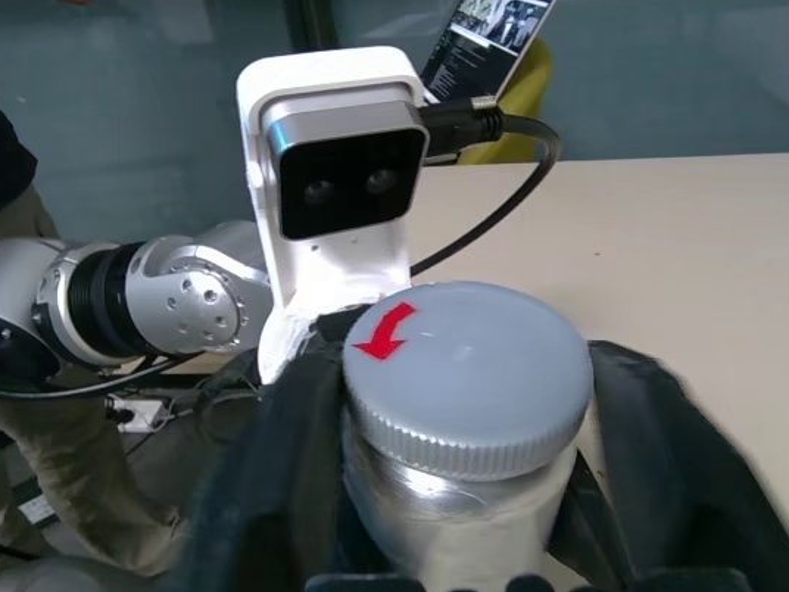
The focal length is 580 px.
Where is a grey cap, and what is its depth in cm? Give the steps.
Position in the image: (468, 376)
Endpoints: (349, 390), (590, 373)
Size in the image = √((590 - 349)² + (390 - 373)²) = 242 px
Physical size ≈ 5.0 cm
Depth = focal length × physical size / size in the image = 580 × 5.0 / 242 = 12.0 cm
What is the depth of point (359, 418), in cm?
12.1
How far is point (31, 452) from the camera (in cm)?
81.2
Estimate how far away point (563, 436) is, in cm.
11.0
